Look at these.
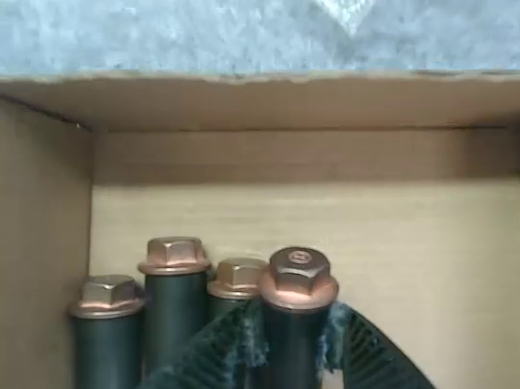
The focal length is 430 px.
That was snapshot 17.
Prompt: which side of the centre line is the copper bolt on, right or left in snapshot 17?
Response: Left

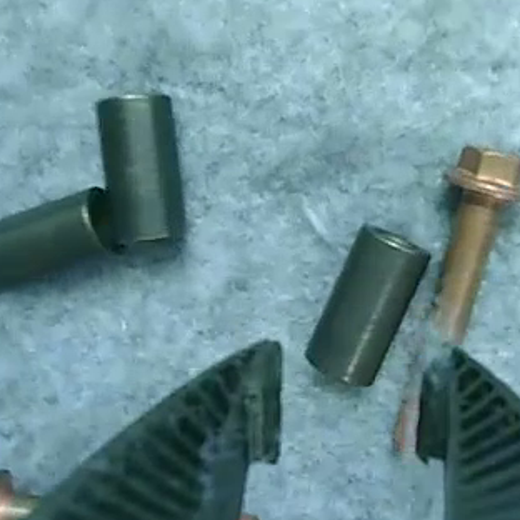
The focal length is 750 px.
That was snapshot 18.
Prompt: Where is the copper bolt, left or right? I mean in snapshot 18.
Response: Right

